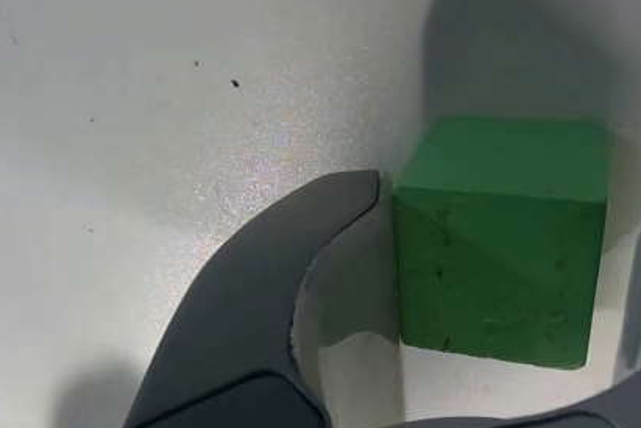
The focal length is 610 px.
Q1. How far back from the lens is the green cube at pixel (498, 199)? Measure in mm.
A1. 105

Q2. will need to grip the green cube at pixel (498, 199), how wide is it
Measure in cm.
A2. 3.6

